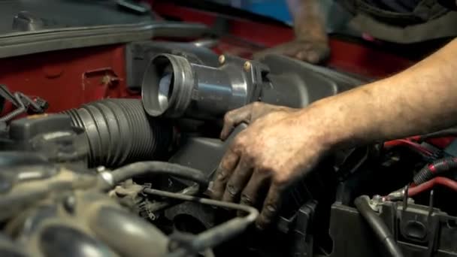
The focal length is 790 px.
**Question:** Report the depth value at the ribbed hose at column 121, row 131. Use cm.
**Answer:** The ribbed hose at column 121, row 131 sits about 109.4 cm away.

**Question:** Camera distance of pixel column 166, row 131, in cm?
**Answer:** It's 115.7 cm away.

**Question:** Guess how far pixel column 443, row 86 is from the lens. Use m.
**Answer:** That's 1.001 m.

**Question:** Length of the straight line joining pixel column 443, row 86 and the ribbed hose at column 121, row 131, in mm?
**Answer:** The distance is about 434 mm.

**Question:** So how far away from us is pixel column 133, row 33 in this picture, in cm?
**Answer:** Looks like 136.5 cm.

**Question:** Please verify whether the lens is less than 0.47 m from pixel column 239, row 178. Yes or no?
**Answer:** No.

